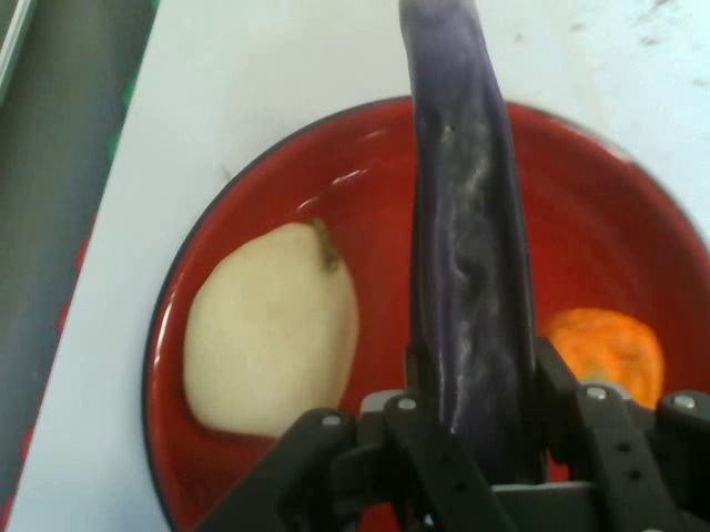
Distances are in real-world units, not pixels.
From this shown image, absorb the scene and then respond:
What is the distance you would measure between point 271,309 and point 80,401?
0.12 meters

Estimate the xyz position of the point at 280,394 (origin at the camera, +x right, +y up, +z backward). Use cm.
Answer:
(-2.8, -4.8, -24.9)

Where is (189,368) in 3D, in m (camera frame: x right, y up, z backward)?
(-0.064, -0.040, -0.259)

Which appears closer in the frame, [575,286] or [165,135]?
[575,286]

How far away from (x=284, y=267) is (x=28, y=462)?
0.513 ft

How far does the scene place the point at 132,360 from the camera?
0.32 meters

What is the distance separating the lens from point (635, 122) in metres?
0.33

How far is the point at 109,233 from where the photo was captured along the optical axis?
332mm

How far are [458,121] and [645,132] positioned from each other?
0.19 meters

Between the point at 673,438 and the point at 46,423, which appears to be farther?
the point at 46,423

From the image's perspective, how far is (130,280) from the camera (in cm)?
32.5

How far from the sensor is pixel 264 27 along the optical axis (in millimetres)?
356

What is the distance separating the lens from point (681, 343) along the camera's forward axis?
11.18 inches

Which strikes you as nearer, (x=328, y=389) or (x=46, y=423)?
(x=328, y=389)

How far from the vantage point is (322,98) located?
1.126ft

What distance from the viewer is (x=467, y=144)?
173mm

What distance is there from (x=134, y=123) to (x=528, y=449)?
10.65 inches

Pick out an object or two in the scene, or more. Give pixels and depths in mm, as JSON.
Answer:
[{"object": "yellow pear", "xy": [271, 330], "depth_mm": 251}]
